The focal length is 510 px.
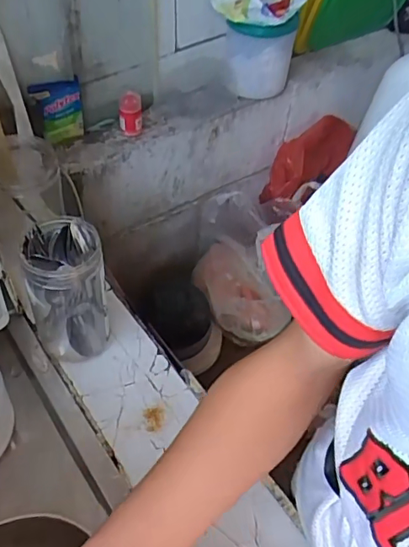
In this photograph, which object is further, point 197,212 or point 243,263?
point 197,212

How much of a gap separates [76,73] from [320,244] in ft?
2.42

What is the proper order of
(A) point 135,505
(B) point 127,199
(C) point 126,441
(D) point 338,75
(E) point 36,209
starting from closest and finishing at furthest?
(A) point 135,505 → (C) point 126,441 → (E) point 36,209 → (B) point 127,199 → (D) point 338,75

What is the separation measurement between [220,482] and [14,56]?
84.9 cm

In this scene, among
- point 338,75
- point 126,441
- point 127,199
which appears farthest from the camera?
point 338,75

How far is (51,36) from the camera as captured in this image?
0.93 meters

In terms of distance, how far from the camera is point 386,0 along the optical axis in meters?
1.25

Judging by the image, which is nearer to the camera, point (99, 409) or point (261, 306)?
point (99, 409)

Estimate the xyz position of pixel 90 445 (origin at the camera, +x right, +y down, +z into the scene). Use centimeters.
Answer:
(-13.0, 19.6, 56.7)

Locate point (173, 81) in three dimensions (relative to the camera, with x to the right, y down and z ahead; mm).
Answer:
(-68, -414, 1107)

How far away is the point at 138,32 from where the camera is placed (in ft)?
3.22

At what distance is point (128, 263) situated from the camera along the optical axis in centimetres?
116.2

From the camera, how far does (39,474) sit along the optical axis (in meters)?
0.57

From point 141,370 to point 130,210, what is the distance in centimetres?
51.4

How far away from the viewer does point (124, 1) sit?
92.0 centimetres

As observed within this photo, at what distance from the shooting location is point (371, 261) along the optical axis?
308 millimetres

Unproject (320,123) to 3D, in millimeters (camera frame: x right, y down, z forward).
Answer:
(280, -366, 1286)

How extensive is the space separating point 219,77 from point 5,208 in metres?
0.58

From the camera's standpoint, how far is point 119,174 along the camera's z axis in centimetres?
99.5

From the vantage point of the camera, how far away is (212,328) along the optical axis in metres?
1.02

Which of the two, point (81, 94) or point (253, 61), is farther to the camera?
point (253, 61)

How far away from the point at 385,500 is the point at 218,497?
0.13 m

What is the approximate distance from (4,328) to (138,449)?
0.22m
